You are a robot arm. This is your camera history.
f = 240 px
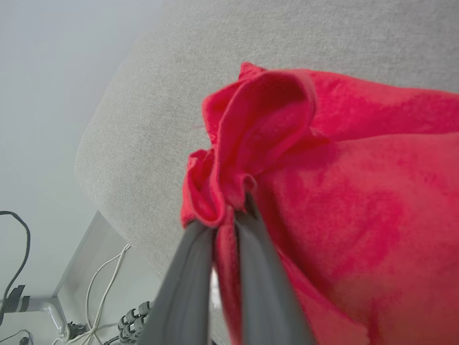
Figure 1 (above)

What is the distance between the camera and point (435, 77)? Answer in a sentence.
Relative to the camera, point (435, 77) sits at a depth of 13.6 cm.
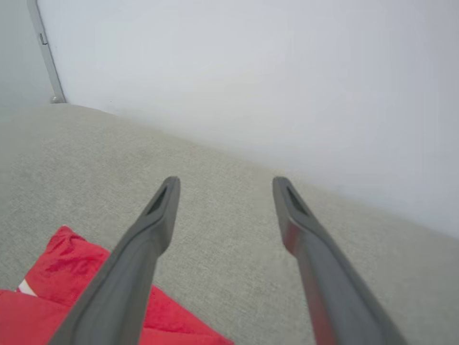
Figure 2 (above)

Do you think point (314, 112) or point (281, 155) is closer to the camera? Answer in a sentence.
When point (314, 112) and point (281, 155) are compared by distance to the camera, the closer is point (314, 112).
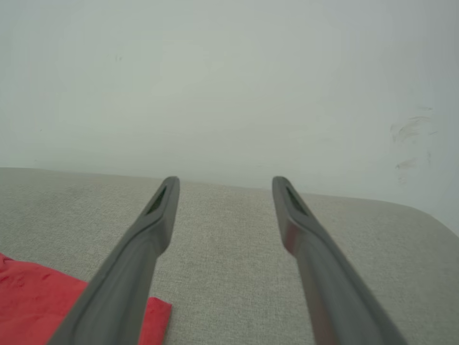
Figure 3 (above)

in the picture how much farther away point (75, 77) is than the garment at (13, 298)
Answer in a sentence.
In this image, point (75, 77) is behind the garment at (13, 298) by roughly 41.5 cm.
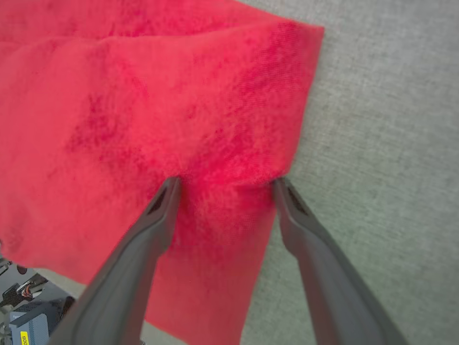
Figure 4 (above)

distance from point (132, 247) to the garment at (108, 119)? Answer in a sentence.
Point (132, 247) and the garment at (108, 119) are 7.4 cm apart.
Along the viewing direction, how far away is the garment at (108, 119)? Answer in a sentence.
The depth at the garment at (108, 119) is 11.7 cm.
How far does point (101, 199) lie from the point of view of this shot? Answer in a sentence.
The distance from the camera to point (101, 199) is 11.7 cm.
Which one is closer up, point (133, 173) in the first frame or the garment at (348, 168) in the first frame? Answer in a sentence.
Out of point (133, 173) in the first frame and the garment at (348, 168) in the first frame, closest to the camera is the garment at (348, 168) in the first frame.
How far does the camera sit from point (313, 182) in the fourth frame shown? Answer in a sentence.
In camera coordinates, point (313, 182) in the fourth frame shown has a depth of 10.8 cm.
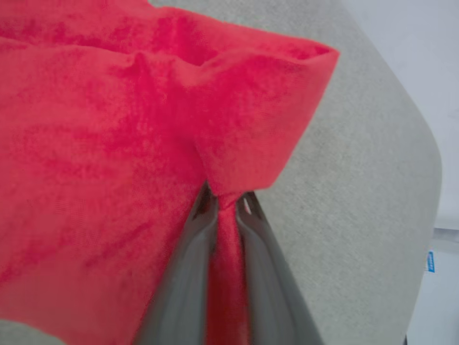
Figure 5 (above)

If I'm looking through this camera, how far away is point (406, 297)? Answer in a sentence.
As far as I can tell, point (406, 297) is 28.8 cm from the camera.
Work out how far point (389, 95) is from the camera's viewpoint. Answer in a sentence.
The depth of point (389, 95) is 30.7 cm.
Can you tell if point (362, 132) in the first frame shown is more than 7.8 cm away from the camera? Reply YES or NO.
YES
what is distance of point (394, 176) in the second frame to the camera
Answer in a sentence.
From where the picture was taken, point (394, 176) in the second frame is about 52.3 cm away.
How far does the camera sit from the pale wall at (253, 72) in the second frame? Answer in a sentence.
The pale wall at (253, 72) in the second frame sits 54.0 cm from the camera.
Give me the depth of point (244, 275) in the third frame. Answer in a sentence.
The range from the camera to point (244, 275) in the third frame is 27.9 cm.
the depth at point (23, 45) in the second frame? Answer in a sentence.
The range from the camera to point (23, 45) in the second frame is 73.0 cm.
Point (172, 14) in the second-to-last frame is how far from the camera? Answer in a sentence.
The picture puts point (172, 14) in the second-to-last frame at a depth of 11.2 cm.
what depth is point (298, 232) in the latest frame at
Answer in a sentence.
The distance from the camera to point (298, 232) in the latest frame is 20.1 cm.
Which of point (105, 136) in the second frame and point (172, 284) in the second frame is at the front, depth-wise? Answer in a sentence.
Depth-wise, of point (105, 136) in the second frame and point (172, 284) in the second frame, the nearer is point (172, 284) in the second frame.
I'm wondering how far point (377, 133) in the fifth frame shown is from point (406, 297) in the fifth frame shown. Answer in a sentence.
As the crow flies, point (406, 297) in the fifth frame shown to point (377, 133) in the fifth frame shown is 20.5 cm.
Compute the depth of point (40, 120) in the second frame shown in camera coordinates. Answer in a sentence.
Looking through the camera, point (40, 120) in the second frame shown is about 50.2 cm away.
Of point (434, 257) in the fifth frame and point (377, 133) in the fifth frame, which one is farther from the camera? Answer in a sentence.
Seen from the camera, of point (377, 133) in the fifth frame and point (434, 257) in the fifth frame the further one is point (434, 257) in the fifth frame.
